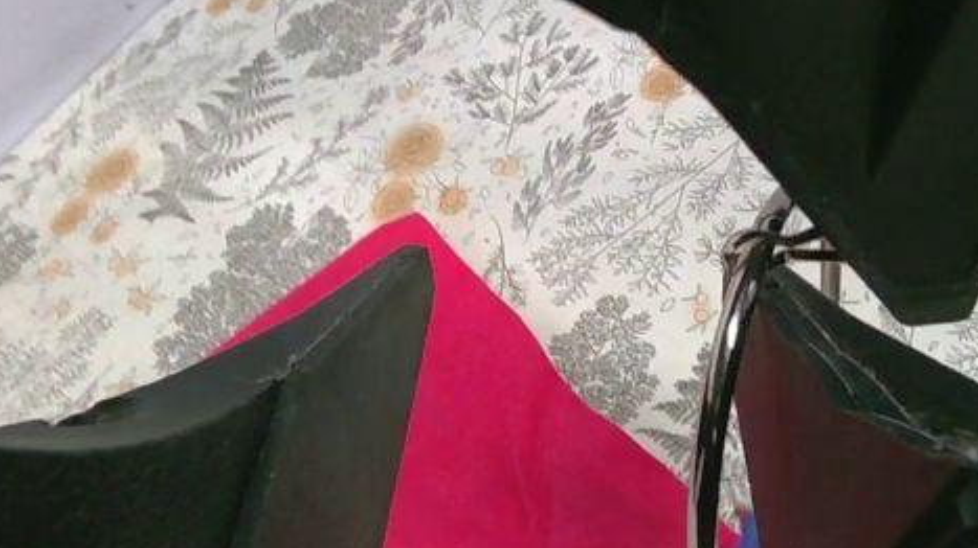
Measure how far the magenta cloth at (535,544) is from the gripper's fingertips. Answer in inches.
About 8.9in
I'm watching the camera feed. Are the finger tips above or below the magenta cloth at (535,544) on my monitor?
Above
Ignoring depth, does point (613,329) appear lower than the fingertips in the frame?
Yes
